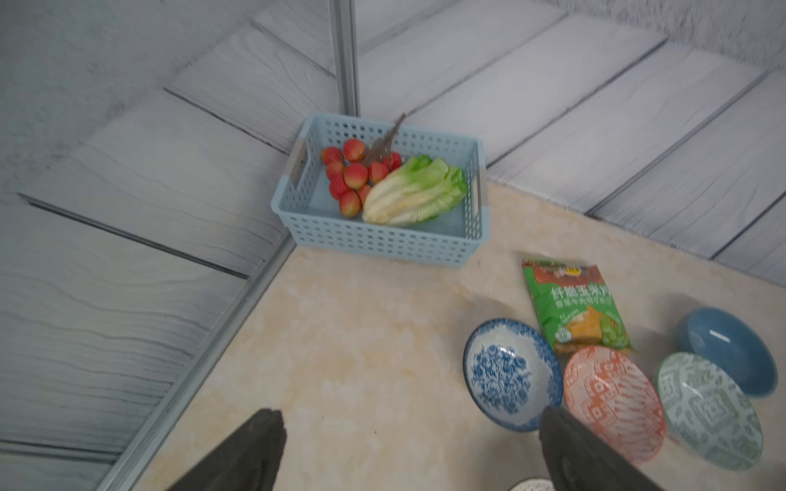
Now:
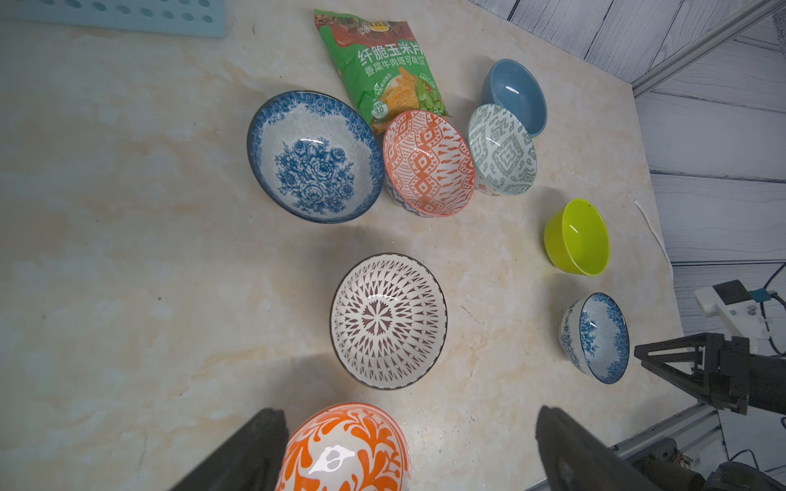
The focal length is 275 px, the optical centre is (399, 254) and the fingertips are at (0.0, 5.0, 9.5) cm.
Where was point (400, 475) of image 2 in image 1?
out of view
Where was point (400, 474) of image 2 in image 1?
out of view
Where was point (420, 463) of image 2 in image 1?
out of view
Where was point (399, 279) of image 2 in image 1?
out of view
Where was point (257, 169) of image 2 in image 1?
[465, 365]
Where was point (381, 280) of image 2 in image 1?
out of view
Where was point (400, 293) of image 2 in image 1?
out of view
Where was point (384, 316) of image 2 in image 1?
out of view
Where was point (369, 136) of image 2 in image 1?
[552, 360]
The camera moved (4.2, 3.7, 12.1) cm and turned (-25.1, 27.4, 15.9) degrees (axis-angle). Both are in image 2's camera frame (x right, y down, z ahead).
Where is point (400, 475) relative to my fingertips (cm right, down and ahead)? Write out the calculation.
In image 1: out of view, so can't triangulate
Depth by eye ≈ 24.0 cm
Right of the camera ≈ 0.1 cm
Down from the camera ≈ 18.0 cm
From the fingertips = (right, down, depth) − fingertips = (0.1, 18.0, 24.0) − (0.0, 5.0, 9.5) = (0.1, 13.0, 14.5) cm
Between the fingers? no
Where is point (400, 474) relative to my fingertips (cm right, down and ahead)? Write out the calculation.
In image 1: out of view, so can't triangulate
Depth by eye ≈ 24.0 cm
Right of the camera ≈ 0.1 cm
Down from the camera ≈ 17.9 cm
From the fingertips = (right, down, depth) − fingertips = (0.1, 17.9, 24.0) − (0.0, 5.0, 9.5) = (0.1, 12.9, 14.5) cm
Between the fingers? no
